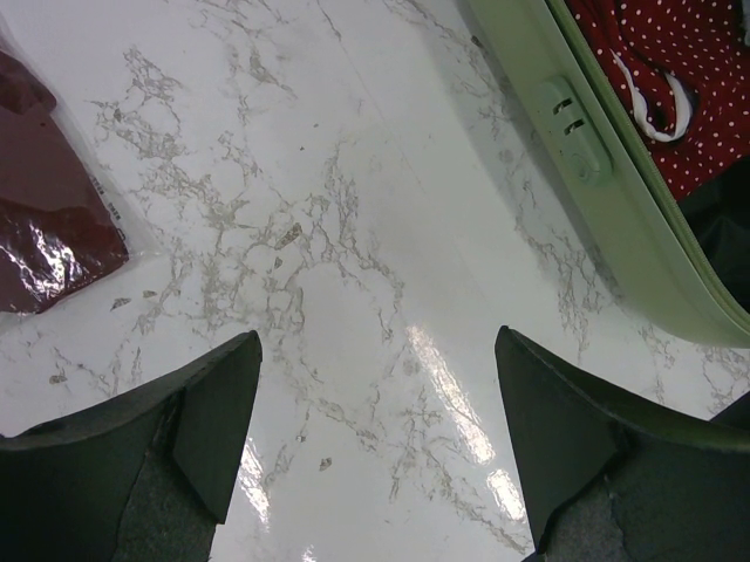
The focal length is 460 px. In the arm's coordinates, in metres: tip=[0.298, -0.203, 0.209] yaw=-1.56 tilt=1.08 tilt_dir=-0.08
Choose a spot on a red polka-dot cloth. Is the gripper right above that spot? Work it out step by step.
Red polka-dot cloth: at (688, 40)
Where the gripper would land: (336, 358)
Error right in the picture ~ 0.243 m
Error up in the picture ~ 0.223 m
Picture right, in the arm's axes = (cos(yaw), sin(yaw)) = (cos(-1.56), sin(-1.56)) = (0.011, -1.000)
Picture up, in the arm's axes = (-sin(yaw), cos(yaw)) = (1.000, 0.011)
Move = error right * picture right + error up * picture up = 0.243 * (0.011, -1.000) + 0.223 * (1.000, 0.011) = (0.226, -0.241) m
Target = tip + move = (0.298, -0.203) + (0.226, -0.241) = (0.524, -0.444) m
Length of the move = sqrt(0.226**2 + (-0.241)**2) = 0.330 m
Lined up (within 0.02 m)? 0.330 >= 0.02, so no
